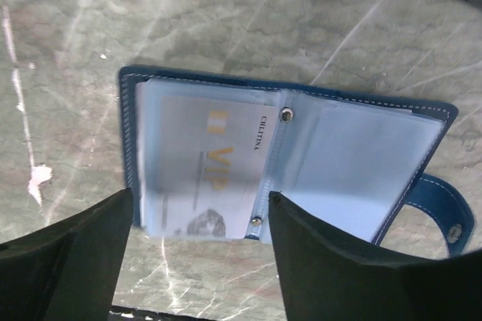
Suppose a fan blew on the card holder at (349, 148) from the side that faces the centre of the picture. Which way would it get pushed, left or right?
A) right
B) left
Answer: A
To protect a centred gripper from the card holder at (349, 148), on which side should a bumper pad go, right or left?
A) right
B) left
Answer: A
